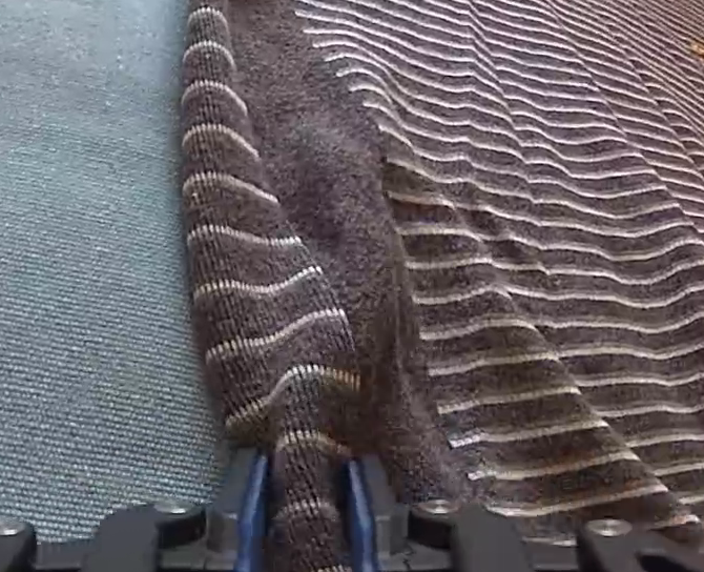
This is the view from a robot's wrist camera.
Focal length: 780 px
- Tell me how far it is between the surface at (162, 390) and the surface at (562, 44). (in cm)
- Around 27.8 centimetres, point to point.
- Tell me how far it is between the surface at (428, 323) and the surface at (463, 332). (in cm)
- Around 1.1 centimetres, point to point.
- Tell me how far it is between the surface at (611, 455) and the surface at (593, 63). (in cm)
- Around 24.4 centimetres, point to point.
